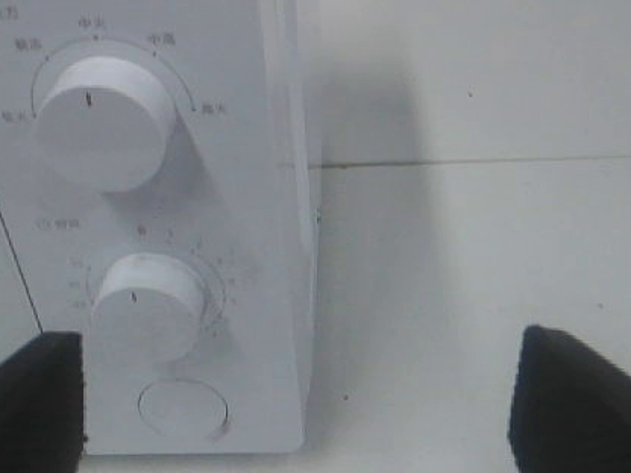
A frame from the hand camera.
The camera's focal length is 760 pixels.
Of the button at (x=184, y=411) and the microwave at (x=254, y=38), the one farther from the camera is the button.
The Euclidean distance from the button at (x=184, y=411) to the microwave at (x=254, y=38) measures 16.1cm.
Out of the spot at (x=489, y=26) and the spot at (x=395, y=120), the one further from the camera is the spot at (x=489, y=26).
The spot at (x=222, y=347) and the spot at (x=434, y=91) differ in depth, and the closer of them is the spot at (x=222, y=347).
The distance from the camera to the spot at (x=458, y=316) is 40.6cm.
